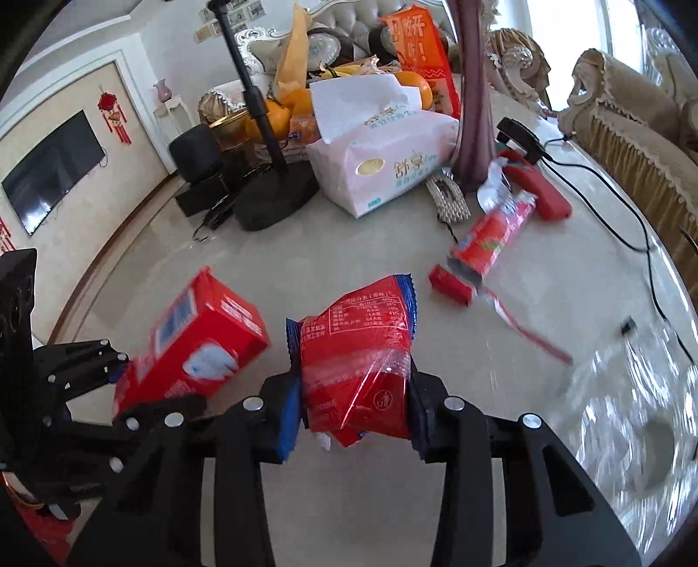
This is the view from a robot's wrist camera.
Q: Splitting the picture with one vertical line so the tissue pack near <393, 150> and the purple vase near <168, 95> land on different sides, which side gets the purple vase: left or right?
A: Left.
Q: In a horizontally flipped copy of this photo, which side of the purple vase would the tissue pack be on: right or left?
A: Left.
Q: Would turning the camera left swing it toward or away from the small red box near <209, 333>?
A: Toward.
